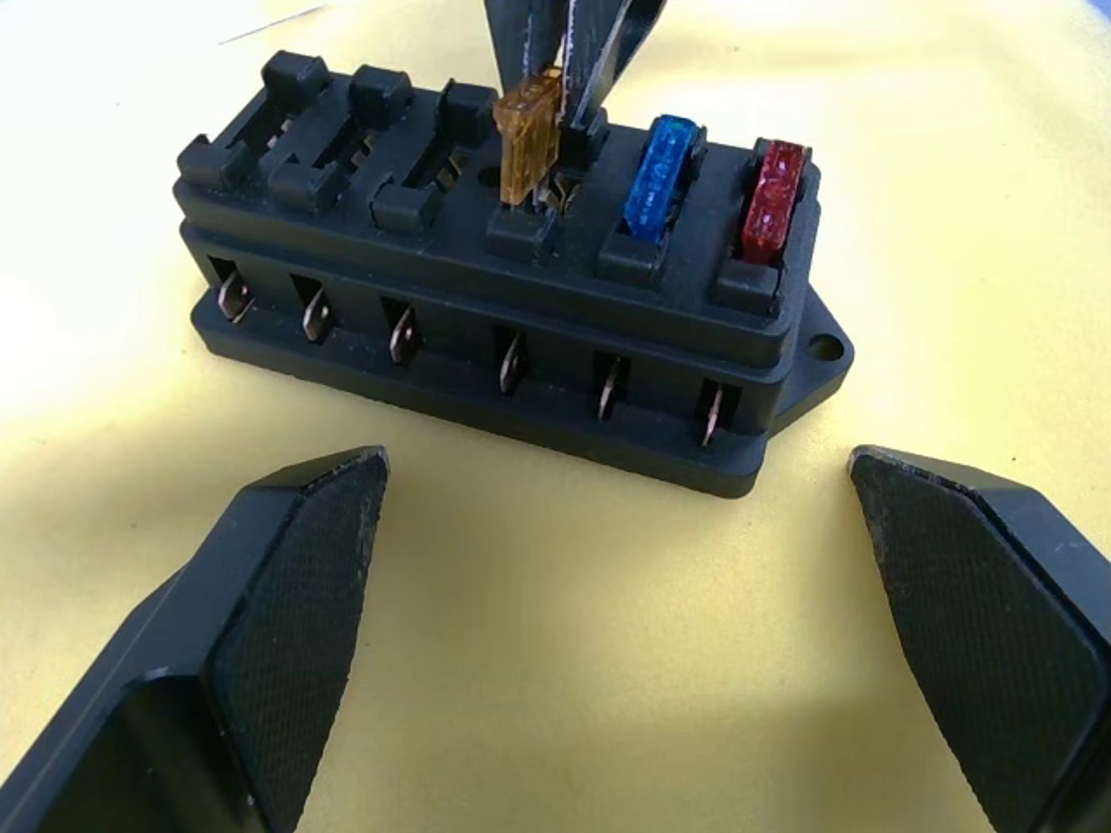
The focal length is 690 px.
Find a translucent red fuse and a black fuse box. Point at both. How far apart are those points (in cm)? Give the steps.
Translucent red fuse: at (785, 160), depth: about 9.1 cm
Black fuse box: at (368, 268), depth: about 9.9 cm
Offset in the image plane: about 5.9 cm
Depth offset = 9.9 - 9.1 = 0.8 cm
Straight-line distance = sqrt(offset in the image plane^2 + depth offset^2) = sqrt(5.9^2 + 0.8^2) = 6.0 cm
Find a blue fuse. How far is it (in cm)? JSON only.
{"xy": [672, 137], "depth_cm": 9.2}
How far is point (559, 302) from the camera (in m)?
0.091
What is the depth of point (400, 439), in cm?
11.1
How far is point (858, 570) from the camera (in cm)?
9.8
